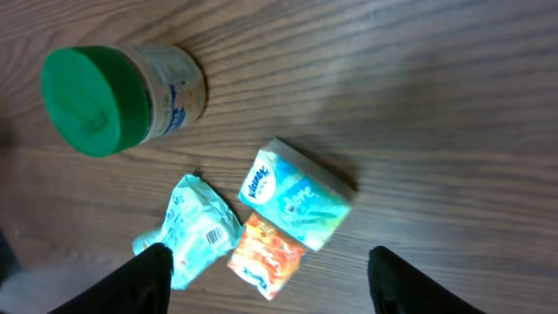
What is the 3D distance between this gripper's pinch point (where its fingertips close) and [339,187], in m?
0.108

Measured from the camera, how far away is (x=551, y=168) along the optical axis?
0.155 meters

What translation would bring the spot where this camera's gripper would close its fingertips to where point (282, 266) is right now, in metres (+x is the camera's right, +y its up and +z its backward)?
(0.005, -0.052, -0.128)

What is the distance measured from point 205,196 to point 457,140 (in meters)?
0.196

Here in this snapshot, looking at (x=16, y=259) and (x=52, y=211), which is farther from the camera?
(x=16, y=259)

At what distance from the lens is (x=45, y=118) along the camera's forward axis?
329mm

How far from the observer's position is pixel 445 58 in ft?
0.515

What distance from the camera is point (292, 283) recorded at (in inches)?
10.45

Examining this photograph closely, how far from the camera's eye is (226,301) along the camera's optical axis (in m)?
0.316

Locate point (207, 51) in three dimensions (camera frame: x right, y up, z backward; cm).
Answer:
(-5.3, 7.9, -21.4)

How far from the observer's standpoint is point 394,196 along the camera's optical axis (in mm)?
196

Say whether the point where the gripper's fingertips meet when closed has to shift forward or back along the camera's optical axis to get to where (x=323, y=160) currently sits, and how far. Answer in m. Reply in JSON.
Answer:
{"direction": "forward", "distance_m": 0.113}

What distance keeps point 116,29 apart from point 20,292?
0.661 m

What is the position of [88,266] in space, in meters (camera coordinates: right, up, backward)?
(-0.283, -0.167, -0.422)

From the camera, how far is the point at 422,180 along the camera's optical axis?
7.28 inches

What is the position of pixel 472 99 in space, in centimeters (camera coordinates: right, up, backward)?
(11.1, 3.2, -15.8)

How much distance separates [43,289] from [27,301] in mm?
115

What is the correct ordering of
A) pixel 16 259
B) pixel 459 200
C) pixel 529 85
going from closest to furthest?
1. pixel 529 85
2. pixel 459 200
3. pixel 16 259

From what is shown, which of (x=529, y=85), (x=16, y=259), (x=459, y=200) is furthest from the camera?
(x=16, y=259)

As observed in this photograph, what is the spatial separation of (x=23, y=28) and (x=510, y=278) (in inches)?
18.71

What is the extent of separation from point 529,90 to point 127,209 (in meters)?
0.369

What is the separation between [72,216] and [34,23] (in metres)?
0.244

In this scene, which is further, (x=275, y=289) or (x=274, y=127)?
(x=275, y=289)

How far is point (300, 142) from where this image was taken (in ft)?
0.690

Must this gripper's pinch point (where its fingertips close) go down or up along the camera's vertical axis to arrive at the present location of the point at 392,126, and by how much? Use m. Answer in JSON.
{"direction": "up", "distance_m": 0.054}

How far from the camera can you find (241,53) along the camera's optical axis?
20.4 centimetres

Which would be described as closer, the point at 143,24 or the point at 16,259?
the point at 143,24
